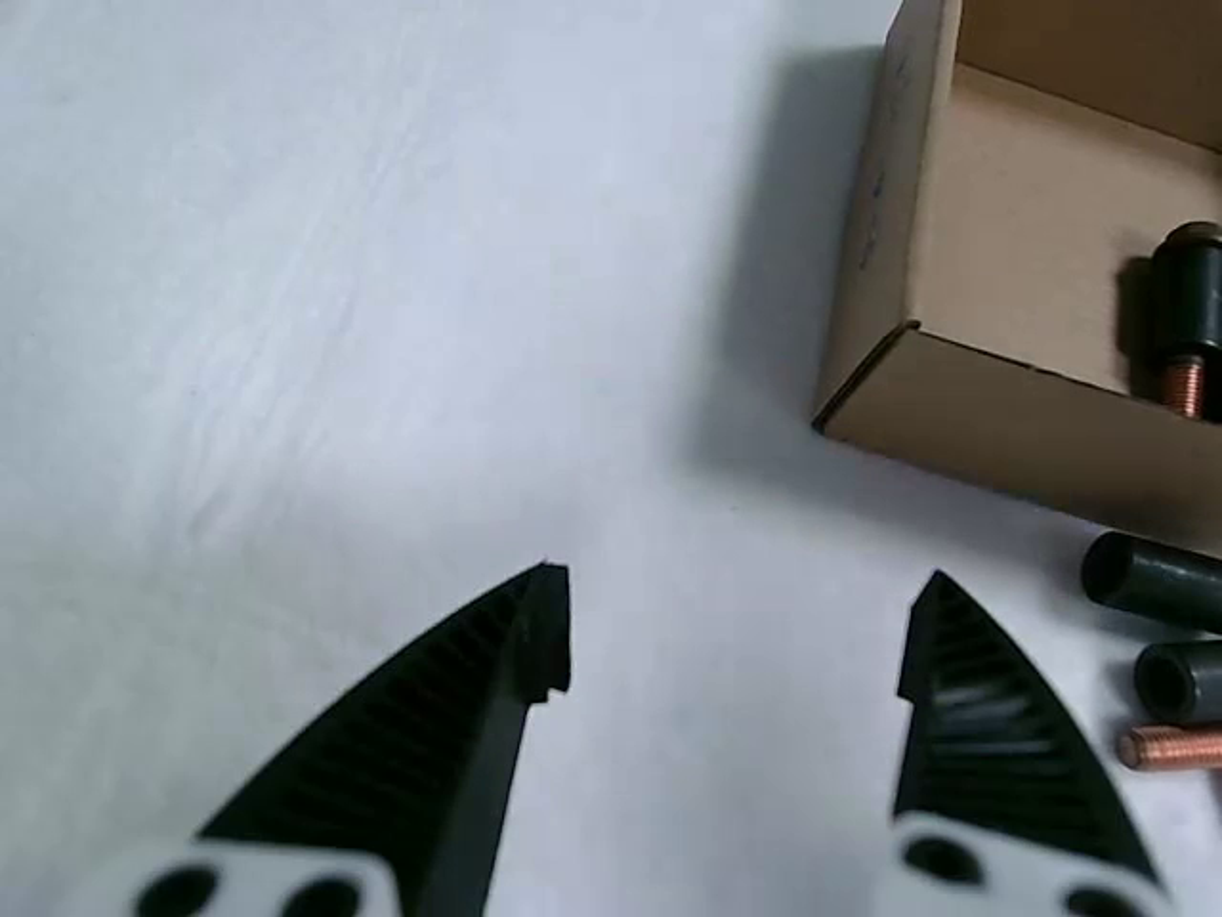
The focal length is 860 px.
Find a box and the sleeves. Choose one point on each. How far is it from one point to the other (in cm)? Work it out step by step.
Box: at (995, 411), depth ≈ 19.7 cm
Sleeves: at (1150, 579), depth ≈ 20.5 cm
Offset across the image ≈ 5.6 cm
Depth offset = 20.5 - 19.7 = 0.8 cm
Straight-line distance = √(offset across the image² + depth offset²) = √(5.6² + 0.8²) = 5.7 cm
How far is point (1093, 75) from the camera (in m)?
0.292
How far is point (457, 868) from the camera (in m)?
0.085
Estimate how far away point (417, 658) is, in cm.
10.7
